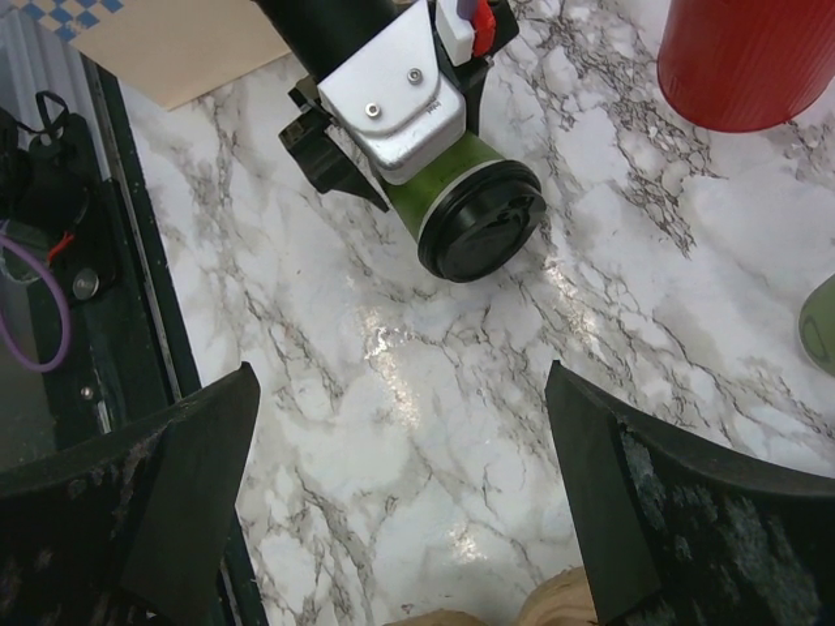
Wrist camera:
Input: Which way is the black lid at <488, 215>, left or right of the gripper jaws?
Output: right
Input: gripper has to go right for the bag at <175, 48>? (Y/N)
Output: N
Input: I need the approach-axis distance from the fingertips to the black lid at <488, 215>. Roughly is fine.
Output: approx. 14 cm
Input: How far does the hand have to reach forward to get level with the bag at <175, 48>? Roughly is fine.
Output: approx. 37 cm
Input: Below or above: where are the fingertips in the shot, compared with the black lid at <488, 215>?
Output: below
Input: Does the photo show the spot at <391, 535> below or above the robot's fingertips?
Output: below
